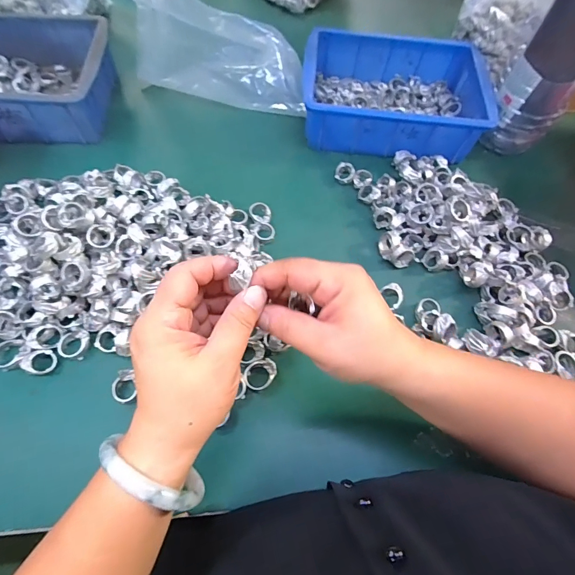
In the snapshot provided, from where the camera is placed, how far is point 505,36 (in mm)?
482

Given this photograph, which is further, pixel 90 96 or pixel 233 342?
pixel 90 96

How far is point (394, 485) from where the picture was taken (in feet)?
0.750

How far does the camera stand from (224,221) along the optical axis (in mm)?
374

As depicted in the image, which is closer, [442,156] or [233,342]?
[233,342]

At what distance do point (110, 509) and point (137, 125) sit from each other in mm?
480

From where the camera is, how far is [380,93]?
0.499 m

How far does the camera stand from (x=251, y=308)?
21.4cm

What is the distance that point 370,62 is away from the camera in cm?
52.4

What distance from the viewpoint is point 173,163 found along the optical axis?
0.471m

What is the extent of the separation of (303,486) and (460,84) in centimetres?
56.9

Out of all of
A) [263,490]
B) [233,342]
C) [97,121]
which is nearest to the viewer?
[233,342]

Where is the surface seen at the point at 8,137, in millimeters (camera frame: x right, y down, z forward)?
(-360, -194, 446)

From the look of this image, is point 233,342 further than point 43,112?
No

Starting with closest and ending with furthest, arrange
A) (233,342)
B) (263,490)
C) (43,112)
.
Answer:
1. (233,342)
2. (263,490)
3. (43,112)

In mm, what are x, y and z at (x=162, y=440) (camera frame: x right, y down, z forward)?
(-67, 82, 185)

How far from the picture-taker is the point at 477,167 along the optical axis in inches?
20.30

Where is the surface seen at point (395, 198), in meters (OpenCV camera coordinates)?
(0.138, -0.113, 0.442)

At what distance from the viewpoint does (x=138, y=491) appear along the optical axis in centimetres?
18.3

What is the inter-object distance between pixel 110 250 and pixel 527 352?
1.470 feet

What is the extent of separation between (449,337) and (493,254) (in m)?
0.121

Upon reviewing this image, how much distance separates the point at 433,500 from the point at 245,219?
1.061 feet

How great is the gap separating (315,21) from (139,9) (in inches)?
12.12
